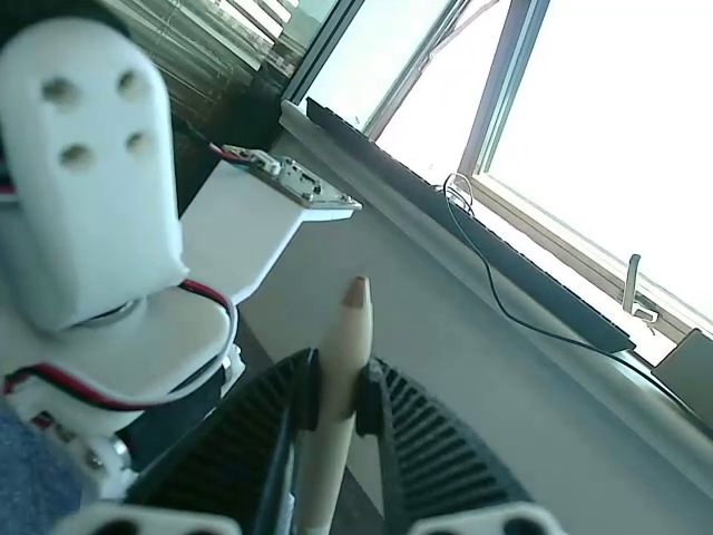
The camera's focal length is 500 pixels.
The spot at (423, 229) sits 51.6 cm from the camera.
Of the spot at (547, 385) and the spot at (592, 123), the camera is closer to the spot at (547, 385).
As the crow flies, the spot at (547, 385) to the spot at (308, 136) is 39.7 cm.
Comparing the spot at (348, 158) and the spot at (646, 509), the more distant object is the spot at (348, 158).
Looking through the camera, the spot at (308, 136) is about 62.3 cm away.
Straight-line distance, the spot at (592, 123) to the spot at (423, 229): 29.0 cm.
